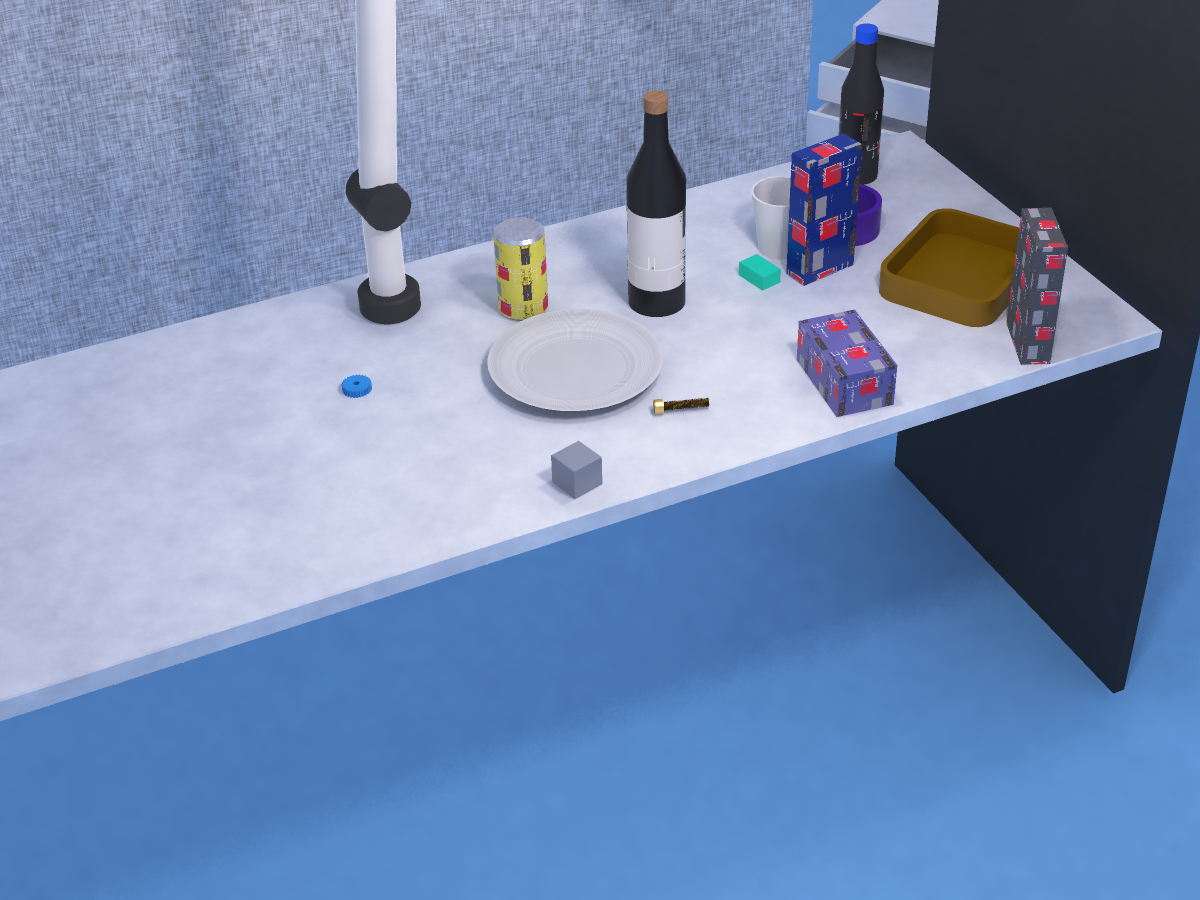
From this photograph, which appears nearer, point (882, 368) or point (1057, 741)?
point (882, 368)

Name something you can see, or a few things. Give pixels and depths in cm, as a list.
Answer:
- bottle [864,102]: 261.5 cm
- can [521,268]: 239.1 cm

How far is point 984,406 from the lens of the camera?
2923 millimetres

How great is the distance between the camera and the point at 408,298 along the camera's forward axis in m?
2.434

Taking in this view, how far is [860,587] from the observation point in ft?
9.886

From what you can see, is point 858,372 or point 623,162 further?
point 623,162

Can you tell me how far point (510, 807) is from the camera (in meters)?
2.668

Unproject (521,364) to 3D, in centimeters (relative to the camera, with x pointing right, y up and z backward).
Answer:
(-9.9, 10.8, -235.8)

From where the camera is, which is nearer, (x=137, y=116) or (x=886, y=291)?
(x=886, y=291)

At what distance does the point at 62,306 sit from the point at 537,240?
2.611ft

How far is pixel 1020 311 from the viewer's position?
7.652 feet

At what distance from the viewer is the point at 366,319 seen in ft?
8.059

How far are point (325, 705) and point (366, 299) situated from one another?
2.356 ft

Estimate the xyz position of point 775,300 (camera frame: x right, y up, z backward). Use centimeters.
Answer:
(23.2, 19.8, -246.9)

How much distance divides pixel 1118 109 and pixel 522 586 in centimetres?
120.9

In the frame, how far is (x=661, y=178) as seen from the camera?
2.325 meters

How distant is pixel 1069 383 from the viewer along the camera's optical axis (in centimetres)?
268.9

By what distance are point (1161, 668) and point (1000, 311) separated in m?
0.751
